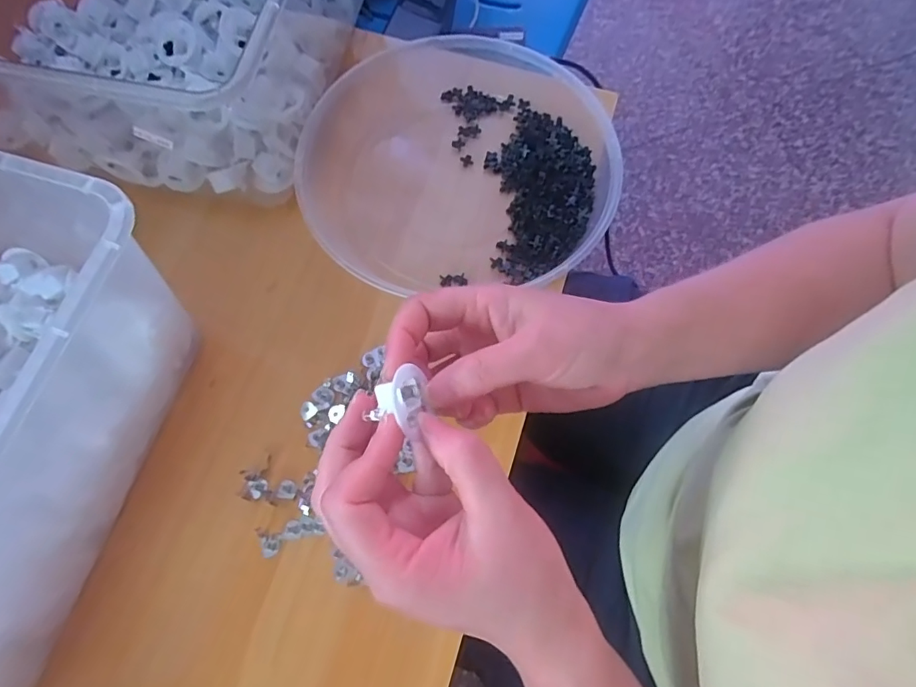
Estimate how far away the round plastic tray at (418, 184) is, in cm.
38.6
